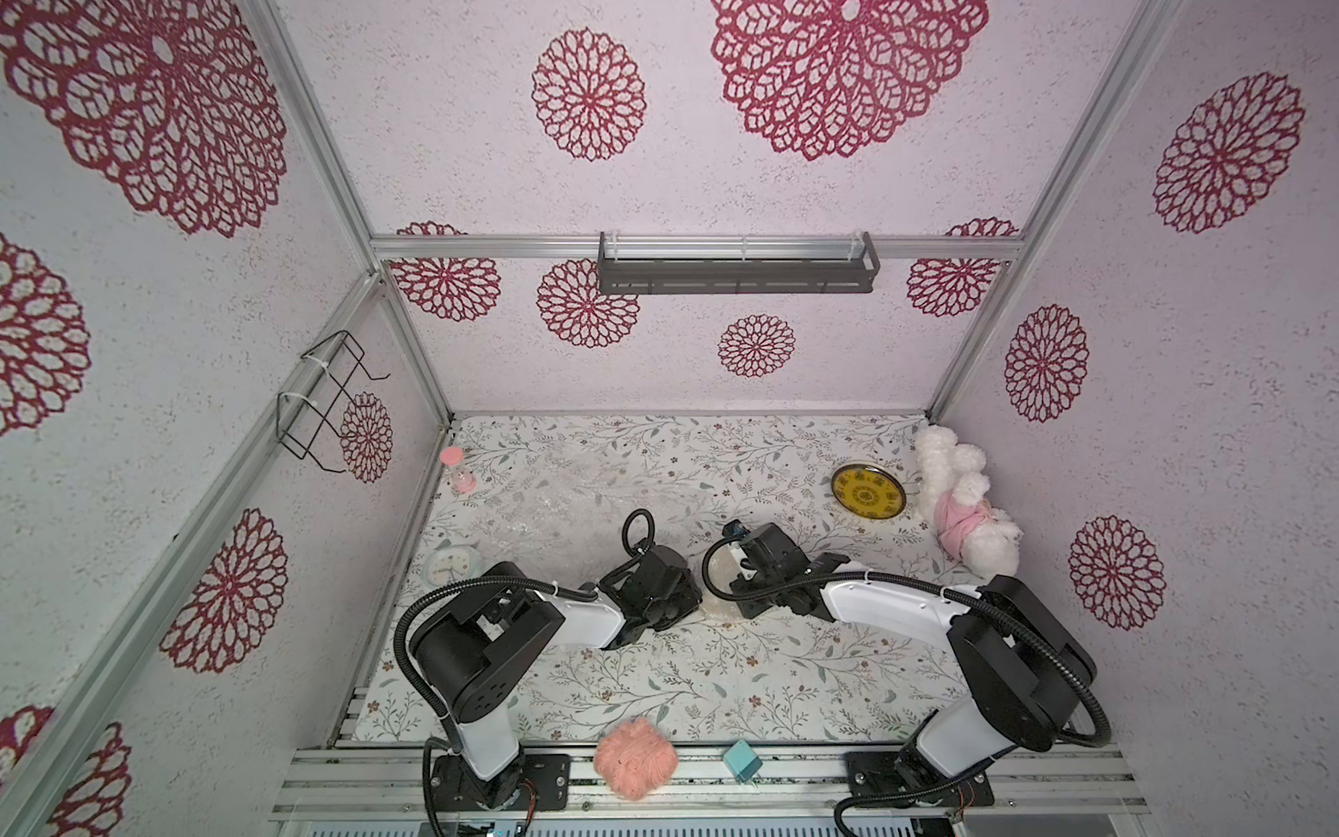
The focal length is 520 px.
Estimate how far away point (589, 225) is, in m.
0.93
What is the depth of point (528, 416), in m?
1.24
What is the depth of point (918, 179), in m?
0.88
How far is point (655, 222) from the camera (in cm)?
92.9
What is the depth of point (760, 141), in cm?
82.4
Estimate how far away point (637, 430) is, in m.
1.21
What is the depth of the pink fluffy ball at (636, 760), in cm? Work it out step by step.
Edges: (595, 760), (678, 760)
Real span ≈ 11.7 cm
Span in the image = 678 − 595 = 83 px
Distance from the camera = focal length × real span / span in the image = 520 × 11.7 / 83 = 73.3 cm
